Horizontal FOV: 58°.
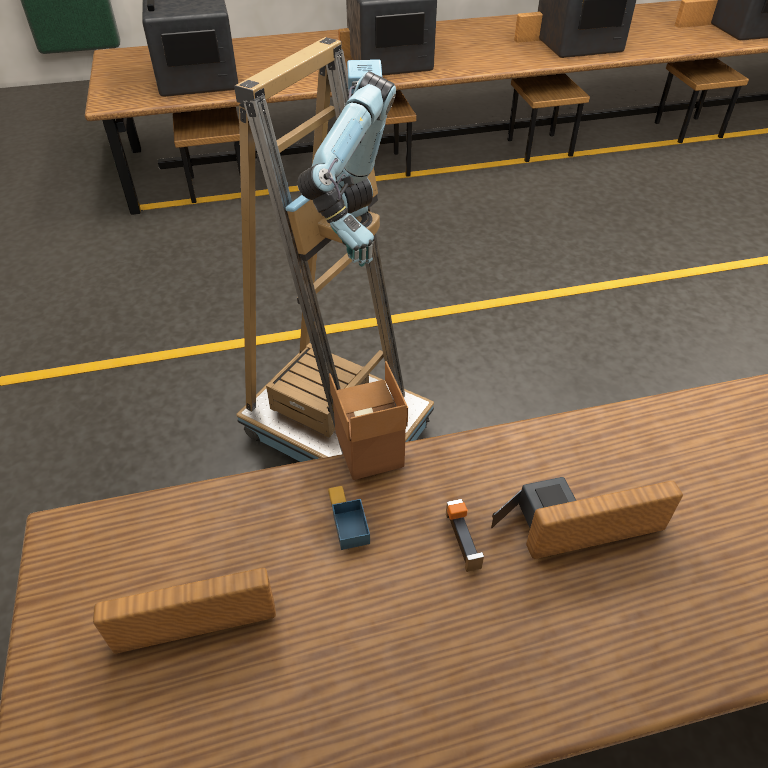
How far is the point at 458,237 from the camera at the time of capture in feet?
14.877

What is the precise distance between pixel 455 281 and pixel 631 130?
8.472ft

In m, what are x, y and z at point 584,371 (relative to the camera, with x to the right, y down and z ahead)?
(1.065, -0.066, 3.647)

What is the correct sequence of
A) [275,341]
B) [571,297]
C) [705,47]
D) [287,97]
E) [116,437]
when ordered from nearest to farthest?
[116,437], [275,341], [571,297], [287,97], [705,47]

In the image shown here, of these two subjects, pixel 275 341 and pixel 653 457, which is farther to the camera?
pixel 275 341

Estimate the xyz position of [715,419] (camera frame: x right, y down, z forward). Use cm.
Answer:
(116.9, 12.5, 242.0)

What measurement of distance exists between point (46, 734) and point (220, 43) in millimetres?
3844

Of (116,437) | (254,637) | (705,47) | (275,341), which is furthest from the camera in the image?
(705,47)

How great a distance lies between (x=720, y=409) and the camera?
96.57 inches

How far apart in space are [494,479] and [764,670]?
89.0cm

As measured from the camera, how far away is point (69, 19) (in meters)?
5.832

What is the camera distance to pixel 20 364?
3.688m

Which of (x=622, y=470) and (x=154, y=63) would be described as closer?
(x=622, y=470)

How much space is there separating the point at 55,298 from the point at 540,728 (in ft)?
11.843

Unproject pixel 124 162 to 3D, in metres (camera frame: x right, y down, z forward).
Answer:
(-1.686, -1.440, 4.461)

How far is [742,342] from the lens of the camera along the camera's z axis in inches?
149.87

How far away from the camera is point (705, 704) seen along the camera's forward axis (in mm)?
1742

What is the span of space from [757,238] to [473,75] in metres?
2.163

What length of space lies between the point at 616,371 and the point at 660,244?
131.2cm

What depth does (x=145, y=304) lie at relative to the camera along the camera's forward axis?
4.045 meters

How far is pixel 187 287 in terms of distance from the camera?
4159 millimetres

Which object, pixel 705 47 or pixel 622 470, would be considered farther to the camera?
pixel 705 47

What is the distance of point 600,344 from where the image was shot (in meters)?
3.796
